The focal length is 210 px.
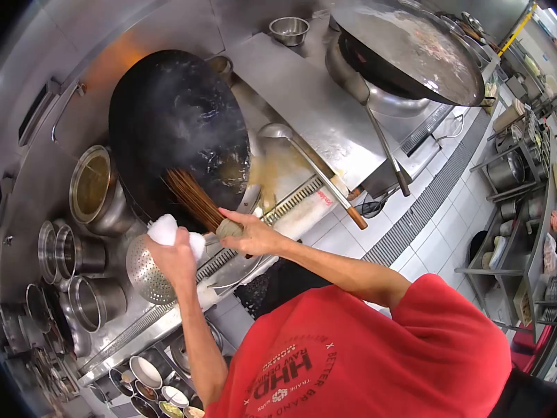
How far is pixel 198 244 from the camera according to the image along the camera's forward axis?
13.88 inches

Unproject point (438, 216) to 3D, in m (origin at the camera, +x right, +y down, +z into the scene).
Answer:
(1.300, 0.072, 1.383)

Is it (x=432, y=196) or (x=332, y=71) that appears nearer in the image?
(x=332, y=71)

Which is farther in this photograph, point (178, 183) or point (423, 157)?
point (423, 157)

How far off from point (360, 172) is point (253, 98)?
478mm

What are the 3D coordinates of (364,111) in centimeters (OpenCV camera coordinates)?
(33.4, -38.2, 72.7)

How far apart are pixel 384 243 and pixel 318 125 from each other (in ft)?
3.472

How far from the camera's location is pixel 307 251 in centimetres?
36.4

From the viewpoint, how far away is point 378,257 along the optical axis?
1.389 m

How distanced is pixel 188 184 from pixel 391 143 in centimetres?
67.3

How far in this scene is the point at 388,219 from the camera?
138.9cm

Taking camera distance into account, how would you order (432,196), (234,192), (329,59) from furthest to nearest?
(432,196) > (329,59) > (234,192)

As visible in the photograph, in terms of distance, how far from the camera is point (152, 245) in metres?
0.318

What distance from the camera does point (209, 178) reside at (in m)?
0.577

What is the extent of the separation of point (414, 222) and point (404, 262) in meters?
0.317

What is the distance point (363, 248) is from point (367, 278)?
1152 mm

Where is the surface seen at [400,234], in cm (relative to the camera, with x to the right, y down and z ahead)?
(90.1, 19.2, 139.1)

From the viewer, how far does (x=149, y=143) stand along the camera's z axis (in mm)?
431

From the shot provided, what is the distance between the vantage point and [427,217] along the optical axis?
4.576 ft

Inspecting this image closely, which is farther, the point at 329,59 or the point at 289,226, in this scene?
the point at 329,59

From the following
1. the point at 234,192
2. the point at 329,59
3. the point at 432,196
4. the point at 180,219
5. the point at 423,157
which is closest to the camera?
the point at 180,219

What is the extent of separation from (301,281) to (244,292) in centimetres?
86.0

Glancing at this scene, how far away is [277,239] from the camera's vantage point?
1.257 feet
